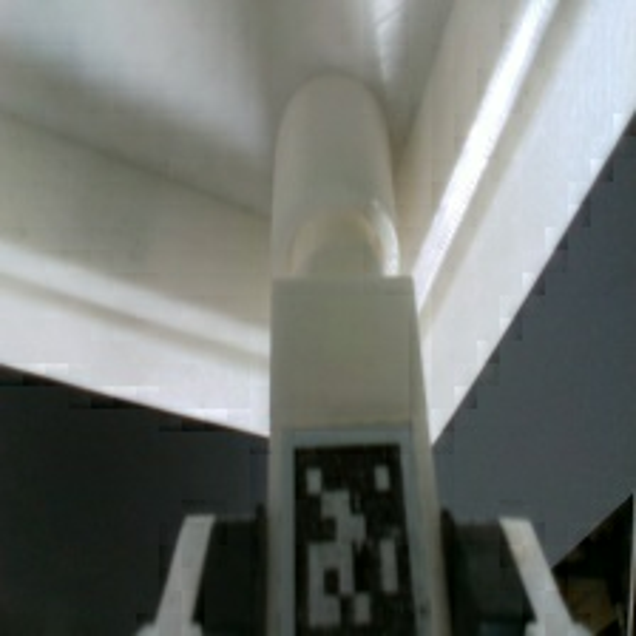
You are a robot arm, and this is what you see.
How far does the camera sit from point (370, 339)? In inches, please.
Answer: Approx. 3.1 in
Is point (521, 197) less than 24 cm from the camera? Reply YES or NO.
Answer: YES
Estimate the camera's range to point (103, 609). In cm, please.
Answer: Approx. 29.3 cm
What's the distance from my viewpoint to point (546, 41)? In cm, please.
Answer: Approx. 8.7 cm
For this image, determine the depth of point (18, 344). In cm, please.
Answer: Approx. 12.8 cm
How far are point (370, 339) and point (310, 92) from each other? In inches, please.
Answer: Approx. 2.2 in
